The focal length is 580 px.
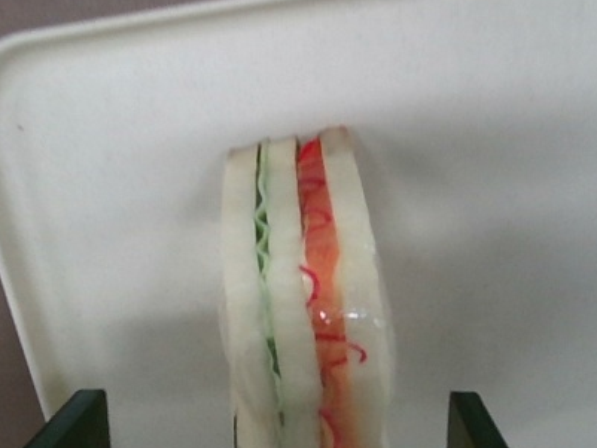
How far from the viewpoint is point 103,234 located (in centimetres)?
23.0

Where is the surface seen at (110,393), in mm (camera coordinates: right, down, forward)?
(-79, 72, 248)

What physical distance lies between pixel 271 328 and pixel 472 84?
0.396ft

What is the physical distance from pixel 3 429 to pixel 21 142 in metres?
0.13

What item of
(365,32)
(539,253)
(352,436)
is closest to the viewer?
(352,436)

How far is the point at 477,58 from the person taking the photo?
20.9cm

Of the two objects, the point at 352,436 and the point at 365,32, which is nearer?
the point at 352,436

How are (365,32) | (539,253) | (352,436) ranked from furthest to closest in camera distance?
(539,253)
(365,32)
(352,436)

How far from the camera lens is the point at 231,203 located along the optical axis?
0.19m

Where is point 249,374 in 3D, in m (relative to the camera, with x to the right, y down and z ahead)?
(-0.013, 0.041, 0.159)

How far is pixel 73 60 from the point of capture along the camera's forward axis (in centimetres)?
21.3

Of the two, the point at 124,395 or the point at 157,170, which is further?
the point at 124,395

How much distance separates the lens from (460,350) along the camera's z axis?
24.0cm

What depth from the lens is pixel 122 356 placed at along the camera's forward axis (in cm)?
24.3

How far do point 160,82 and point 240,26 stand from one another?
0.04m

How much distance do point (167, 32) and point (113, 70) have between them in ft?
0.08

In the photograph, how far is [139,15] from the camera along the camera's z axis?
0.21 metres

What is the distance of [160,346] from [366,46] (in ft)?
0.48

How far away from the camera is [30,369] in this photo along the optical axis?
0.24 m

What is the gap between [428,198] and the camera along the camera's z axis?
223 mm

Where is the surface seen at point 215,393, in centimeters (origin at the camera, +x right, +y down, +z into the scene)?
(-3.5, 7.2, 24.7)

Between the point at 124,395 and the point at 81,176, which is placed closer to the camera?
the point at 81,176

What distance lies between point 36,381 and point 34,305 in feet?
0.11
